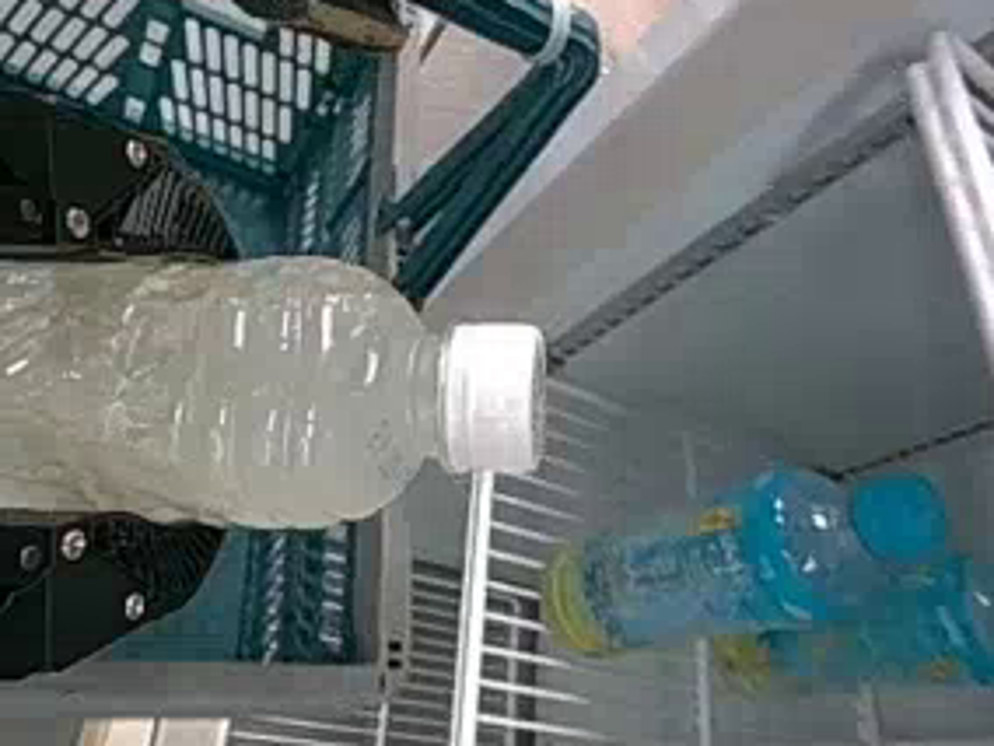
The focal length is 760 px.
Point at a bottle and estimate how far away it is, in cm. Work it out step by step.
Pixel: (295, 390)
Edge pixels: (190, 264), (190, 520)
Size in the image = 520 - 264 = 256 px
Actual size ≈ 5.1 cm
Depth = focal length × actual size / size in the image = 760 × 5.1 / 256 = 15.1 cm
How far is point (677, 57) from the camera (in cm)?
29.6
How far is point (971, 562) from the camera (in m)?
0.369
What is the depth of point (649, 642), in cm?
37.6
